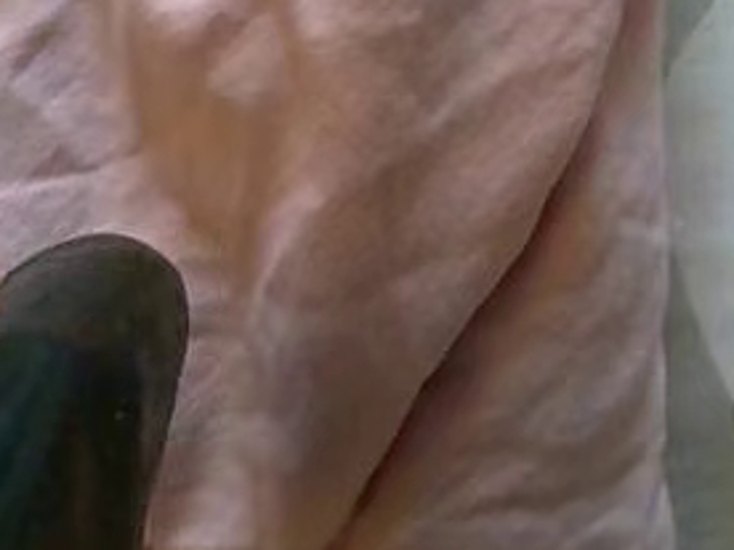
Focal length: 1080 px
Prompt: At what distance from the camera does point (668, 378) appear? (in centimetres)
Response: 15.2cm

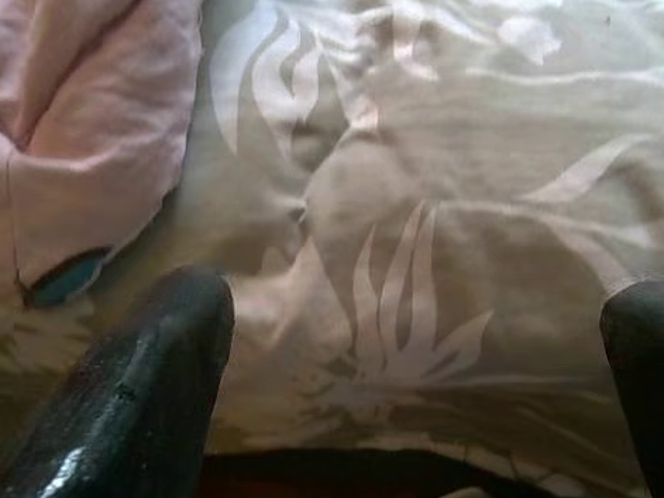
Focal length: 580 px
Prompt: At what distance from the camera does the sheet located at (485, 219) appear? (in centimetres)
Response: 22.5cm

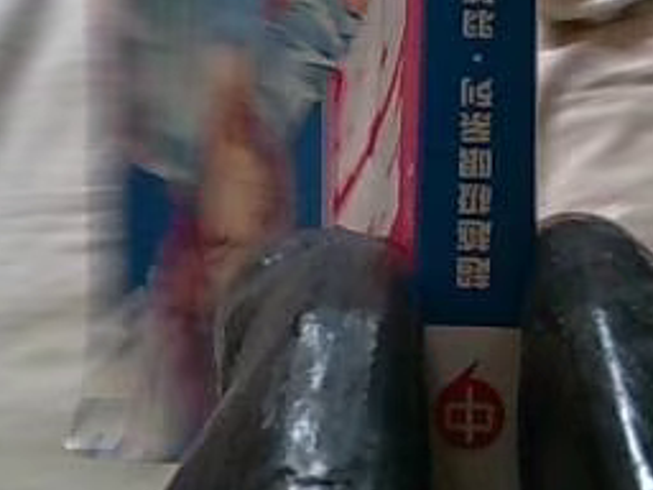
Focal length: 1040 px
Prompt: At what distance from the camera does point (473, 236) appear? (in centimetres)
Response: 8.5cm

